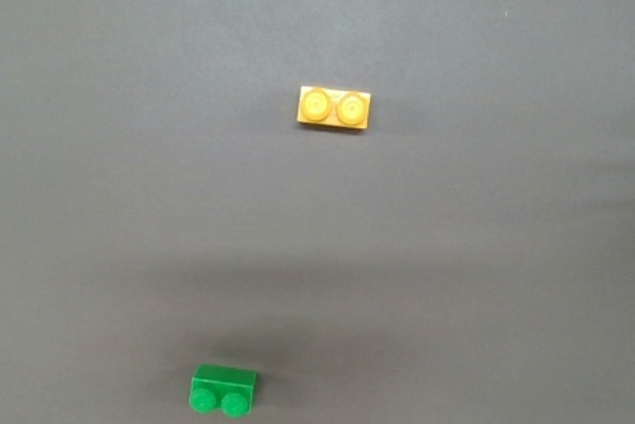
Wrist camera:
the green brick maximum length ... 6.5 cm.
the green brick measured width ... 4.2 cm.
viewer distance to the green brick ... 55.9 cm.
